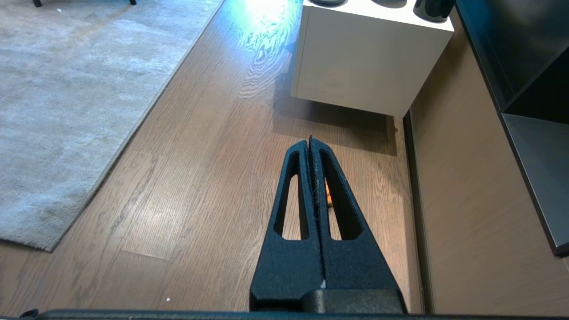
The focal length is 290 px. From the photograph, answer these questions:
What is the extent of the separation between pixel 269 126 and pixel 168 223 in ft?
1.52

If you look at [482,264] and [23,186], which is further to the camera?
[23,186]

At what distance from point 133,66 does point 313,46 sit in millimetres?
759

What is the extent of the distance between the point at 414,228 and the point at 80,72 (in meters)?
1.30

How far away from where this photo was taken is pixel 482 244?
1.764 ft

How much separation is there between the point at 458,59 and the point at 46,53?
1469 mm

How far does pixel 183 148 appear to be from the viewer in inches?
36.10

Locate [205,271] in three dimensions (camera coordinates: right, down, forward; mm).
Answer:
(-192, 279, 698)

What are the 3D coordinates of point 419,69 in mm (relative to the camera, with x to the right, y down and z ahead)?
(386, -253, 800)

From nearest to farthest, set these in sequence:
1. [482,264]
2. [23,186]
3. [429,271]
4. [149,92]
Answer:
[482,264]
[429,271]
[23,186]
[149,92]

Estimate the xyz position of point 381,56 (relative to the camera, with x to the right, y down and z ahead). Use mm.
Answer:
(272, -284, 787)

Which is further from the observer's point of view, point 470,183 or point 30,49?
point 30,49

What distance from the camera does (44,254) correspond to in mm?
689

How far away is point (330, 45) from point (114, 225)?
29.91 inches

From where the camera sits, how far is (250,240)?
757 mm

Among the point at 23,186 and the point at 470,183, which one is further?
the point at 23,186

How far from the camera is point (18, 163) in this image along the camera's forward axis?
0.82 metres

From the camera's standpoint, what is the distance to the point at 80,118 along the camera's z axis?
3.084 feet

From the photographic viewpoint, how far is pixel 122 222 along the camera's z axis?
0.76m

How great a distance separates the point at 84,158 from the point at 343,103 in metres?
0.82

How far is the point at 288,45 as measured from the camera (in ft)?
4.37

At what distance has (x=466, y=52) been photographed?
28.91 inches

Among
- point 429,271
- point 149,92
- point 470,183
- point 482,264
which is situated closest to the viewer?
point 482,264
